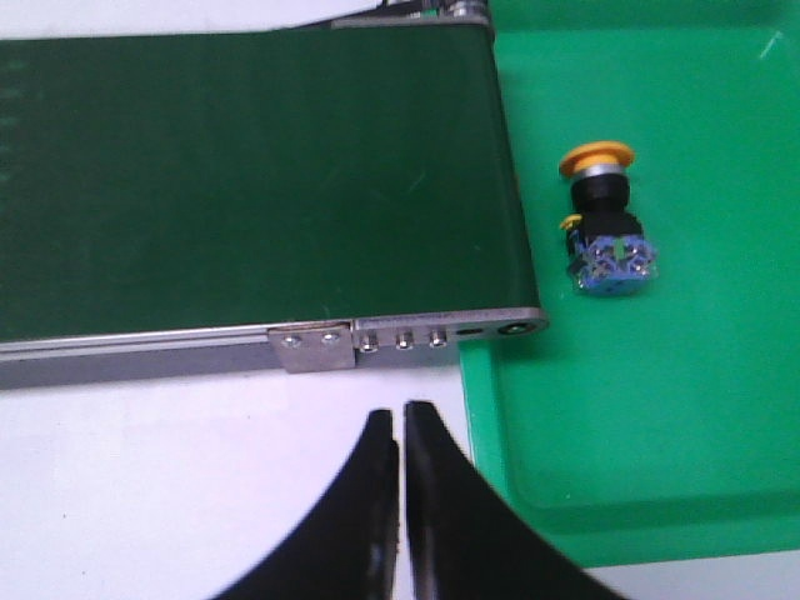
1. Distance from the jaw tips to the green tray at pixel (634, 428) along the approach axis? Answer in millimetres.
Looks like 159 millimetres.
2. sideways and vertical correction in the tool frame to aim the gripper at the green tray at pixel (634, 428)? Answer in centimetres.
Aligning the claw with the green tray at pixel (634, 428) in the gripper's own frame takes 11.1 centimetres right and 9.9 centimetres down.
